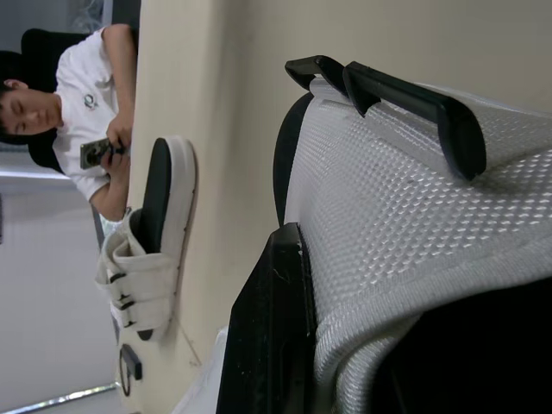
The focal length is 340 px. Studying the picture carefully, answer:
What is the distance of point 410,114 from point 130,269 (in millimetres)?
332

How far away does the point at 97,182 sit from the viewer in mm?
1159

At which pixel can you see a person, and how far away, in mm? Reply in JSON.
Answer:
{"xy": [90, 96], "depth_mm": 1040}

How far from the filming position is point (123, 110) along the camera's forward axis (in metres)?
0.972

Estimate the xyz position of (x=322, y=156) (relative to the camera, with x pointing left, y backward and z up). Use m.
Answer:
(-0.012, -0.090, 0.013)

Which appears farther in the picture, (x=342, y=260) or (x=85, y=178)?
(x=85, y=178)

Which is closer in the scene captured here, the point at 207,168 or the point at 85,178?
the point at 207,168

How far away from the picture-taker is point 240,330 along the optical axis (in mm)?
61

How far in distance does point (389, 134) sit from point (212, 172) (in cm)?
24.4

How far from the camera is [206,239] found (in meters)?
0.309

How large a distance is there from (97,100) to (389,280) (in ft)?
3.901

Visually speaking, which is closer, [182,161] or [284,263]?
[284,263]

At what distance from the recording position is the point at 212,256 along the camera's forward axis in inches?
11.73

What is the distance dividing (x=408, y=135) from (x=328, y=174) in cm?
2.3

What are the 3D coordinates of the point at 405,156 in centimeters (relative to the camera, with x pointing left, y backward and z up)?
(-2.4, -6.4, 1.0)

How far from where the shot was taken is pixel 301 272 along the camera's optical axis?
0.066 m

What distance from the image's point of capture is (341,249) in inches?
2.48

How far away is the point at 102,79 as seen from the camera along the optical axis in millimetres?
1019
